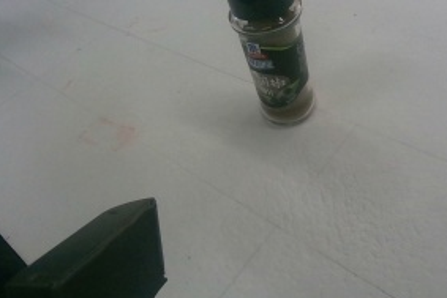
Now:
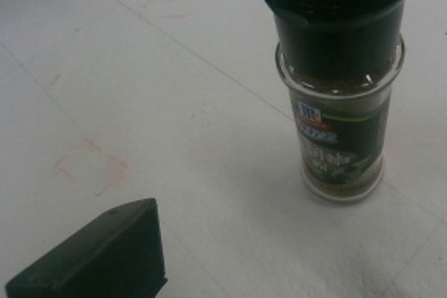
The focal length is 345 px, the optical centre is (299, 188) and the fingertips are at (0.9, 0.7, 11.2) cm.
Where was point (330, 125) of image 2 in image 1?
[266, 54]
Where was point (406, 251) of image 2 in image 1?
[335, 144]
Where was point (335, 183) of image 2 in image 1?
[281, 106]
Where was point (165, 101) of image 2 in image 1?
[156, 85]
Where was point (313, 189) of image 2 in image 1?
[269, 118]
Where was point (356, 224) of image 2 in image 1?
[300, 136]
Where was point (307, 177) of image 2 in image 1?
[263, 110]
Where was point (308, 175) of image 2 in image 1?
[264, 107]
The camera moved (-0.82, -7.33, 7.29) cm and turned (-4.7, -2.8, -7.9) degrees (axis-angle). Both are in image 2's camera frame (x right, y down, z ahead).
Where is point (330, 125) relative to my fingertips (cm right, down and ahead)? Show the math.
Match in image 1: (266, 54)
Lens distortion: small
Corrected for the turn = (266, 54) rotated by (4.7, 2.8, 7.9) degrees = (303, 18)
Disparity in y = 18 - 125 = -107 px
Pixels from centre = 18 - 188 = -170 px
Depth = (focal length * move down - pixels from centre * move ahead) / disparity = (345 * (-7.33) - (-170) * 7.29) / (-107) = (-2528.85 - (-1239.3)) / (-107) = -1289.55 / (-107) = 12.1 cm
Right of the camera = (x - centre x) * depth / focal length = (330 - 299) * 12.1 / 345 = 1.1 cm
Down from the camera = (y - centre y) * depth / focal length = (125 - 188) * 12.1 / 345 = -2.2 cm
From the fingertips = (right, down, depth) - fingertips = (1.1, -2.2, 12.1) - (0.9, 0.7, 11.2) = (0.2, -2.9, 0.9) cm
Between the fingers? no
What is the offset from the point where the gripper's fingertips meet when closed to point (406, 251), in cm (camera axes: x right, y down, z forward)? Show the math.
Match in image 1: (335, 144)
Lens distortion: small
Corrected for the turn = (335, 144) rotated by (4.7, 2.8, 7.9) degrees = (361, 121)
Disparity in y = 121 - 251 = -130 px
Pixels from centre = 121 - 188 = -67 px
Depth = (focal length * move down - pixels from centre * move ahead) / disparity = (345 * (-7.33) - (-67) * 7.29) / (-130) = (-2528.85 - (-488.43)) / (-130) = -2040.42 / (-130) = 15.7 cm
Right of the camera = (x - centre x) * depth / focal length = (406 - 299) * 15.7 / 345 = 4.9 cm
Down from the camera = (y - centre y) * depth / focal length = (251 - 188) * 15.7 / 345 = 2.9 cm
From the fingertips = (right, down, depth) - fingertips = (4.9, 2.9, 15.7) - (0.9, 0.7, 11.2) = (4.0, 2.2, 4.5) cm
Between the fingers? no
